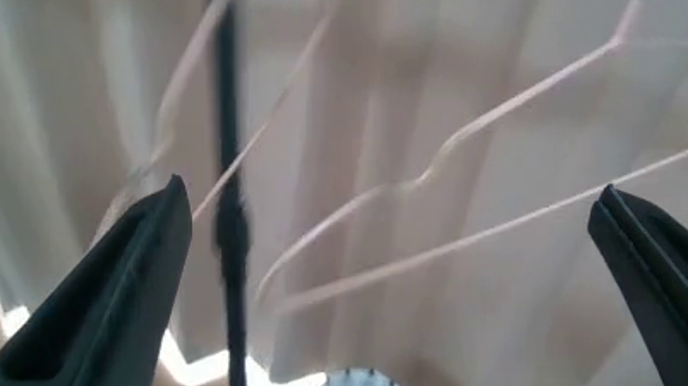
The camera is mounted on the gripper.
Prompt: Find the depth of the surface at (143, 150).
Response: Around 0.734 m

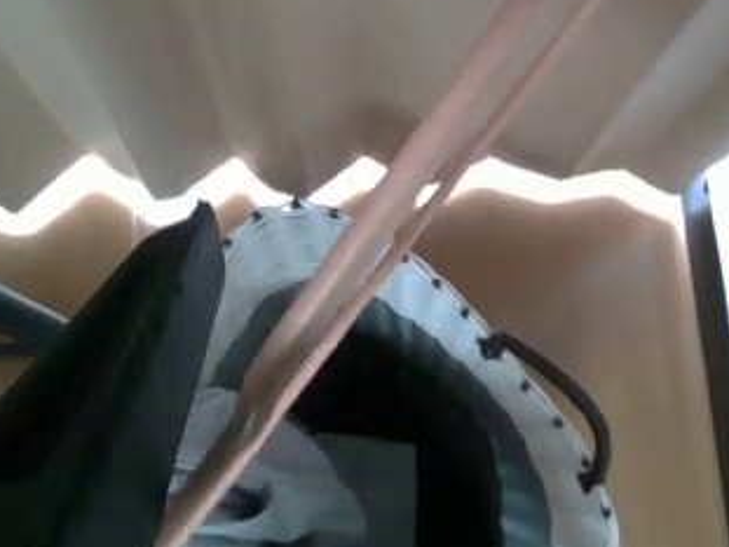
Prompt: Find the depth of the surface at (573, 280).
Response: Around 1.024 m

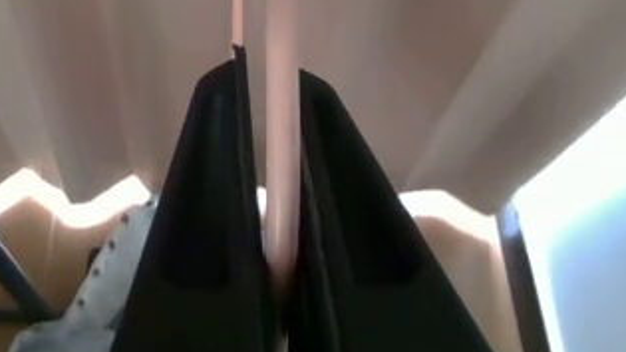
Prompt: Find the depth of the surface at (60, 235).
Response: Around 0.942 m

